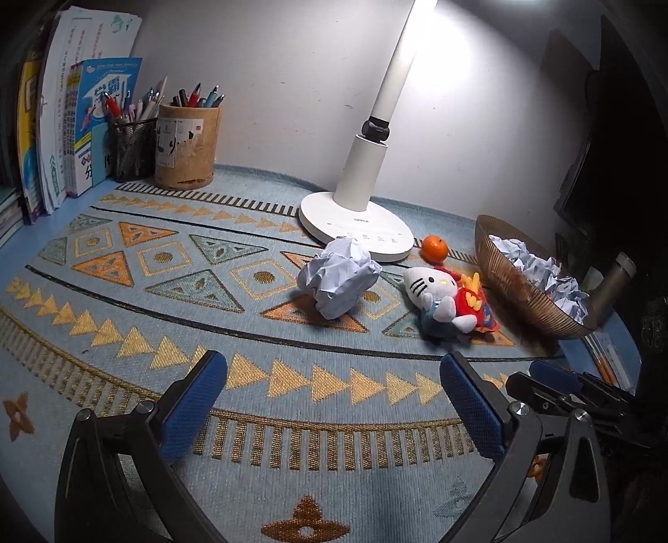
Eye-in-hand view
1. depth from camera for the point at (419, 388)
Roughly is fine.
Around 17 cm
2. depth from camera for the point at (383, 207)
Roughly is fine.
Around 39 cm
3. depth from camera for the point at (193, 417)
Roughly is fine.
Around 7 cm
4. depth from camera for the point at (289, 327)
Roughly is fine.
Around 19 cm
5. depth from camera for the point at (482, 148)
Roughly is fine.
Around 36 cm
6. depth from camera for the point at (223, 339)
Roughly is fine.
Around 16 cm
